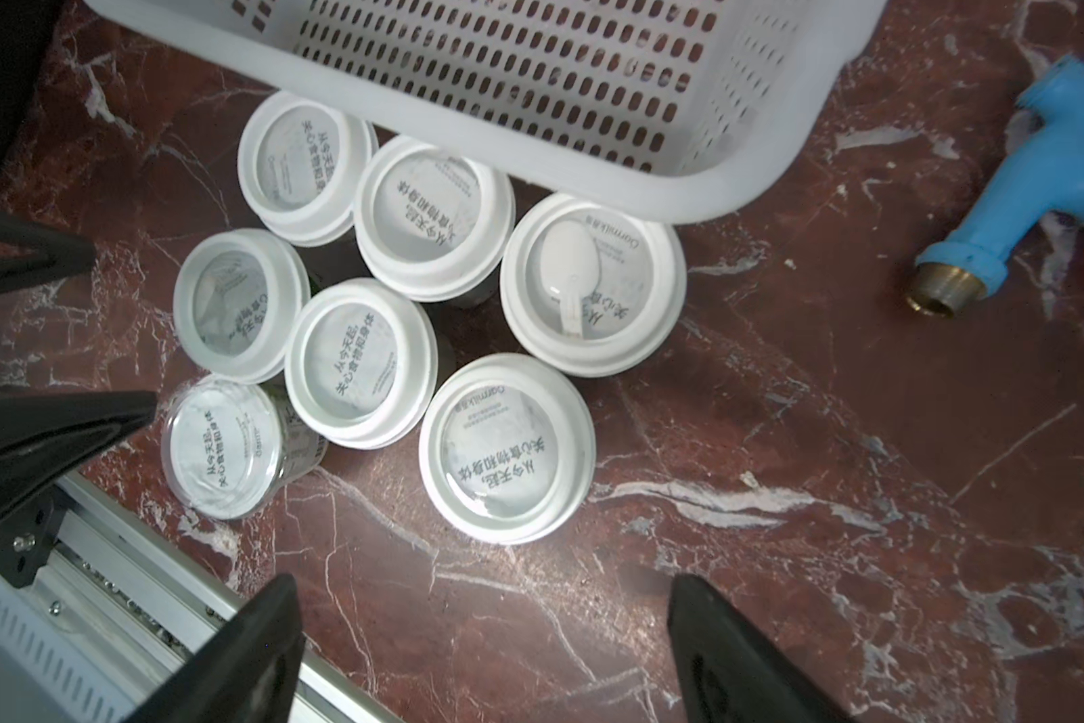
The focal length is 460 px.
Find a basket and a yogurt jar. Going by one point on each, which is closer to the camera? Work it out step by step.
Basket: at (630, 70), depth: about 25.2 cm
Yogurt jar: at (635, 302), depth: about 18.0 cm
Depths: 18.0 < 25.2
Closer: yogurt jar
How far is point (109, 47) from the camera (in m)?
0.38
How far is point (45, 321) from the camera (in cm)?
37.0
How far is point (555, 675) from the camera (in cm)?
24.0
